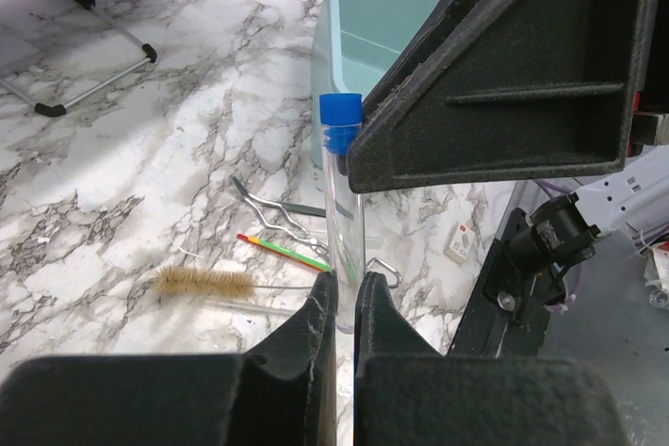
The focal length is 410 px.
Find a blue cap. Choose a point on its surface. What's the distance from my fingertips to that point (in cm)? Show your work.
Where the fingertips would meet: at (355, 283), depth ~ 14.9 cm
Blue cap: at (339, 104), depth ~ 12.0 cm
Ahead = object depth - fingertip depth = 12.0 - 14.9 = -2.9 cm
Right of the fingertips ~ -0.3 cm
Down from the fingertips ~ -5.6 cm
Straight-line distance = sqrt(ahead**2 + right**2 + down**2) = sqrt((-2.9)**2 + (-0.3)**2 + (-5.6)**2) = 6.3 cm
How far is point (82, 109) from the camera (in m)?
0.433
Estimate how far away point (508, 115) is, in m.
0.121
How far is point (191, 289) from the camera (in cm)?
39.6
